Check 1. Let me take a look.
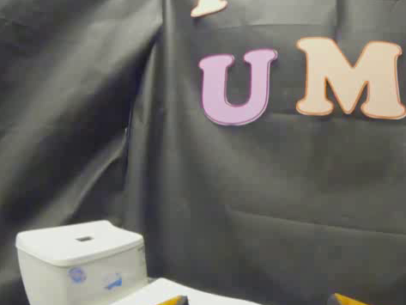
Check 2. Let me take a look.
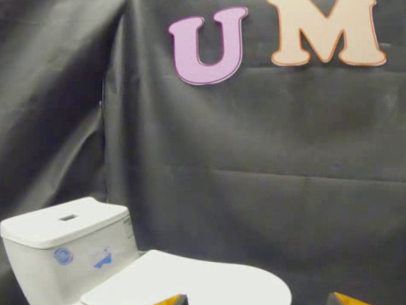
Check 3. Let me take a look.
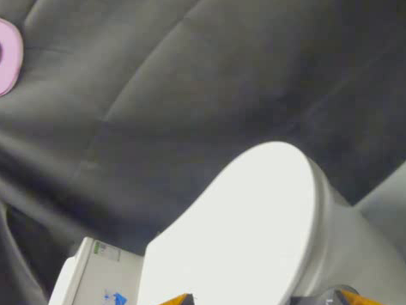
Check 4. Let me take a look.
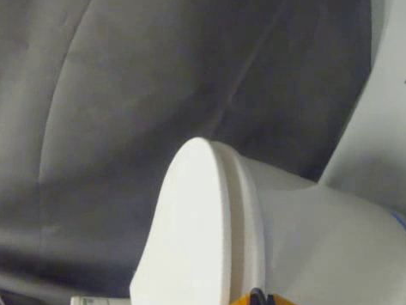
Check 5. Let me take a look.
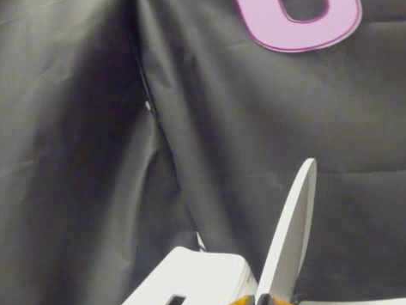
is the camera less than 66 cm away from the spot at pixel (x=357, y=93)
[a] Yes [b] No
[a]
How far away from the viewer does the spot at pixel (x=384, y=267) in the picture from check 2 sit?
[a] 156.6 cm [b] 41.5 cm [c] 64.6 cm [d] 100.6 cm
[c]
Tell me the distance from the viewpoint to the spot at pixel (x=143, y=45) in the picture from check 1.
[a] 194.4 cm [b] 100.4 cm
[b]
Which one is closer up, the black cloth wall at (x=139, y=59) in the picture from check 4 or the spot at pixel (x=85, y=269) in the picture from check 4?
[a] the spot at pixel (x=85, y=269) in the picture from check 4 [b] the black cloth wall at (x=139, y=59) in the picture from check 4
[b]
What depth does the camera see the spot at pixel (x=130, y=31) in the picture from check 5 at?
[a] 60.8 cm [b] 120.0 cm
[a]
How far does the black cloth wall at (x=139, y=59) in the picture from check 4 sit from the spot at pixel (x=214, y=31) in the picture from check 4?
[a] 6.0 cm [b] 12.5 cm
[b]
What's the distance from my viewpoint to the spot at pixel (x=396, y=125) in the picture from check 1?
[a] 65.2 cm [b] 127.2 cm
[a]
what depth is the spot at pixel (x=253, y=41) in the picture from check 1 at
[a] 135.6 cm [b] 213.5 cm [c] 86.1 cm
[c]
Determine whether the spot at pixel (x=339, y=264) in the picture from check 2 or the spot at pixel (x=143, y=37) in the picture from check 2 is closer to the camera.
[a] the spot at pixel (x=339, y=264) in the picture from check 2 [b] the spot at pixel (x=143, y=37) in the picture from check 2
[a]
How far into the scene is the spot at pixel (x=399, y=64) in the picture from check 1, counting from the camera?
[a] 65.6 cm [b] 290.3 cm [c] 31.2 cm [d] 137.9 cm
[a]
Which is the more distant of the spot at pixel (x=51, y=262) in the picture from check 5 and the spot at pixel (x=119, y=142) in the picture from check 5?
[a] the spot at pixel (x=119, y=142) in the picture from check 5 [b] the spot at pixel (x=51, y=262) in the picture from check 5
[a]
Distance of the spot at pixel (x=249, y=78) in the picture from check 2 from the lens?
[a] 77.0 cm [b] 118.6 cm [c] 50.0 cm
[a]
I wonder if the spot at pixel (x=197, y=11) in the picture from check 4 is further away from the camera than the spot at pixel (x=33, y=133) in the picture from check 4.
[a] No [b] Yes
[a]
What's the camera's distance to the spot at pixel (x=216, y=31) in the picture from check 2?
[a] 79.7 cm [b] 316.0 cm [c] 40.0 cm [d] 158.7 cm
[a]
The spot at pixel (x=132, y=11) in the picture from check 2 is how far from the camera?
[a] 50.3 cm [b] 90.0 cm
[b]
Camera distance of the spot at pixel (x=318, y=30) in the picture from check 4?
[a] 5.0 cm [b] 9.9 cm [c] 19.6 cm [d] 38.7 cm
[d]
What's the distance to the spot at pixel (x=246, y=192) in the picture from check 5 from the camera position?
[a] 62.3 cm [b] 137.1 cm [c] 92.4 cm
[a]
